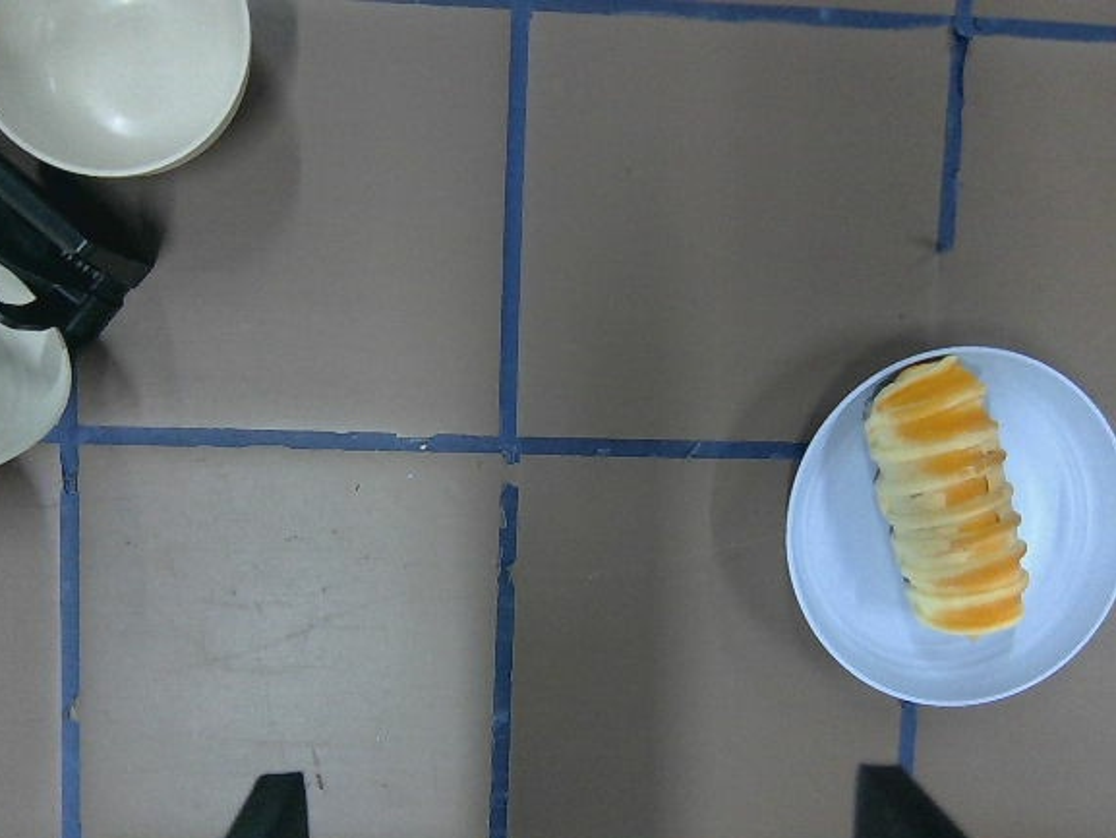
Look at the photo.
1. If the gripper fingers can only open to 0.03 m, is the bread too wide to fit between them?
Yes.
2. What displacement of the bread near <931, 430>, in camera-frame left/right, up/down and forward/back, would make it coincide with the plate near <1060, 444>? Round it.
Right by 0.10 m; down by 0.01 m; forward by 0.04 m.
